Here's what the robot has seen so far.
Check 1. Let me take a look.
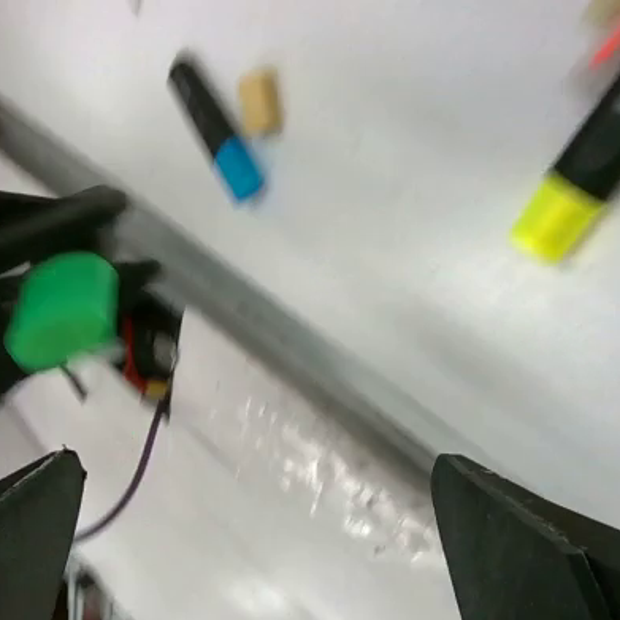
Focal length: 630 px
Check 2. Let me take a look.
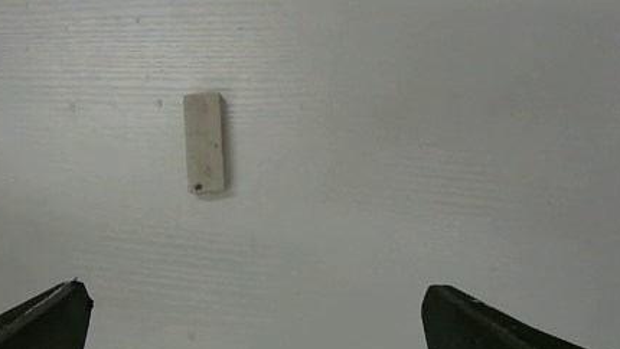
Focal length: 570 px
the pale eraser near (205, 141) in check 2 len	2.2in
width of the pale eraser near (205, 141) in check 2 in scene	0.8in
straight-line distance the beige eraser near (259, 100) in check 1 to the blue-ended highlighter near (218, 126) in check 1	1.6in
